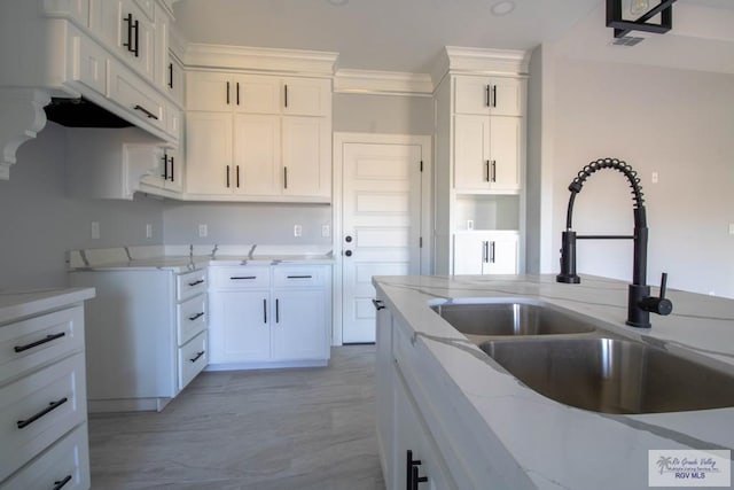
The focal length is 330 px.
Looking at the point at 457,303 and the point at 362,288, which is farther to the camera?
the point at 362,288

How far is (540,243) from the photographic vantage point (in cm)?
266

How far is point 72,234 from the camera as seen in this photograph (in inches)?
76.7

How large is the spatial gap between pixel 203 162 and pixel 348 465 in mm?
2486

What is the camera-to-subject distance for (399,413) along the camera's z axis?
1018 millimetres

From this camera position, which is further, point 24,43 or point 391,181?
point 391,181

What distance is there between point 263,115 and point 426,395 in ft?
9.03

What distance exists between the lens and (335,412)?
80.7 inches

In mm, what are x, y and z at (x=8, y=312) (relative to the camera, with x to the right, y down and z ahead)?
(-1099, 208, 1014)

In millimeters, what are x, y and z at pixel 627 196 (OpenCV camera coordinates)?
(2561, -473, 3244)

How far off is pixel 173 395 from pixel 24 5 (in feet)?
6.58

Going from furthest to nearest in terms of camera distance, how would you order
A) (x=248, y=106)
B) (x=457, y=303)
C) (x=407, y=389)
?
(x=248, y=106)
(x=457, y=303)
(x=407, y=389)

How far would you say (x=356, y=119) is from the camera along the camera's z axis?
3234 mm

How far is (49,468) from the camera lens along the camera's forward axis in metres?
1.17

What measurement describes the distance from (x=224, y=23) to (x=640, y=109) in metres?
3.88

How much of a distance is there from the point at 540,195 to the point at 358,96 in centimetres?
190

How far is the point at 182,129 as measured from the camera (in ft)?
8.97

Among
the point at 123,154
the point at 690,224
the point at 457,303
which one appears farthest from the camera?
the point at 690,224

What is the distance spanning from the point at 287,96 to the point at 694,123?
4071mm

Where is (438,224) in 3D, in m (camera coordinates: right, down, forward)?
(0.68, -0.20, 3.14)

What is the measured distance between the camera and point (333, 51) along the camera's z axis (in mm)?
2789

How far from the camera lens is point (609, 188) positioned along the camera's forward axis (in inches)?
128

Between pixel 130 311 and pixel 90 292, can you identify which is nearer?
pixel 90 292
